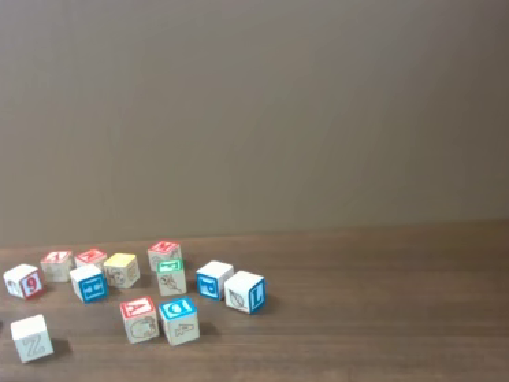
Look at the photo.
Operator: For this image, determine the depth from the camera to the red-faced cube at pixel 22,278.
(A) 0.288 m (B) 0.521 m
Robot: B
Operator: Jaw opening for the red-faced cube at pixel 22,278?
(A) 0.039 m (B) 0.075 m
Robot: A
